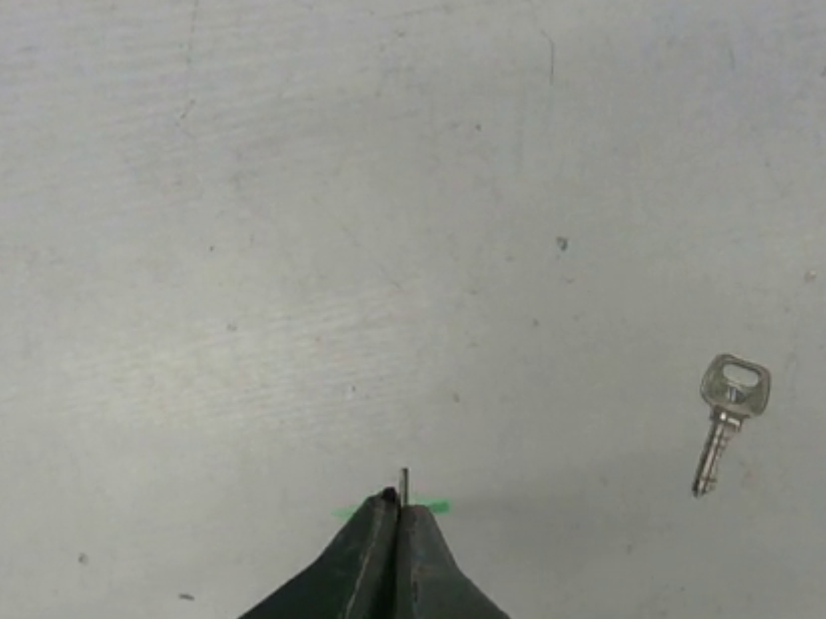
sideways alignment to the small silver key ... Right by 119 mm.
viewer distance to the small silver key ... 290 mm.
